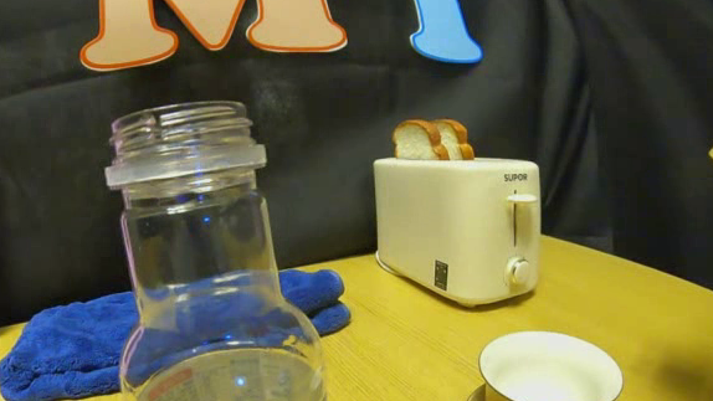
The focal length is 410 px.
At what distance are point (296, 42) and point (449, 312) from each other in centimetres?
40.7

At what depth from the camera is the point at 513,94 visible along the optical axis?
671mm

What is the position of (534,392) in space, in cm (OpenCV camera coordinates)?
(11.1, 11.2, 18.8)

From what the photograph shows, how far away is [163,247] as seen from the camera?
7.7cm

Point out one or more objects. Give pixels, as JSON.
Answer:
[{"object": "water bottle", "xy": [226, 361]}]

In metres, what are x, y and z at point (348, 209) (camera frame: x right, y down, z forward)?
(-0.011, 0.014, 0.567)

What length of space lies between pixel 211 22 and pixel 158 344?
0.470 m

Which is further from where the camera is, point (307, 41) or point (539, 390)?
point (307, 41)

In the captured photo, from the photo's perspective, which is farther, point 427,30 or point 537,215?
point 427,30

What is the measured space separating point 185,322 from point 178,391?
0.063ft

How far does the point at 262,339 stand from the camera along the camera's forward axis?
83mm

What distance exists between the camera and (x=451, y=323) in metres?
0.341

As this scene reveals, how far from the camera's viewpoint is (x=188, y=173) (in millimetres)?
76

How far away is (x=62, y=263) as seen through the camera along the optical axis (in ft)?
1.234

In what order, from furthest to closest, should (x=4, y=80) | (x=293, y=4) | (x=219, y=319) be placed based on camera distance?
(x=293, y=4)
(x=4, y=80)
(x=219, y=319)

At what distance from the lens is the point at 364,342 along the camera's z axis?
1.003 ft

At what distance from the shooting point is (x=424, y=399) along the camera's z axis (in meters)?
0.223

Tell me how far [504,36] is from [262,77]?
478mm
